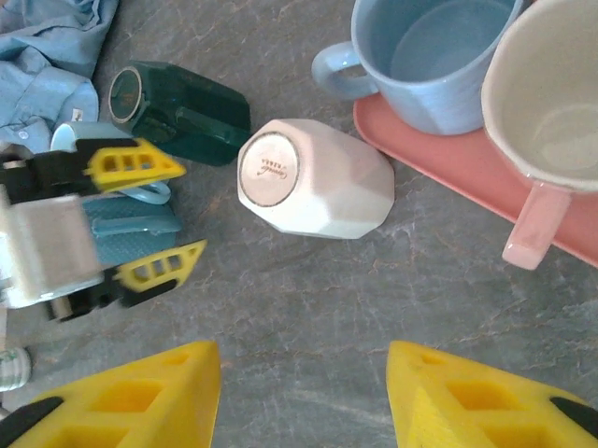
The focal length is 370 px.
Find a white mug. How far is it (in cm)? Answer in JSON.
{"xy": [313, 177], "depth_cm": 20.8}
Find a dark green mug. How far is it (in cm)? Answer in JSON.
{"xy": [183, 112], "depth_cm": 30.5}
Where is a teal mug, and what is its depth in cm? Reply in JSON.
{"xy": [140, 220], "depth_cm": 36.5}
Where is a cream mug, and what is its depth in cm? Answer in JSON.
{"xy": [551, 93], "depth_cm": 21.0}
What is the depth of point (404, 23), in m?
0.262
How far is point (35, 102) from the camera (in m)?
0.516
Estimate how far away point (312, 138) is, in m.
0.211
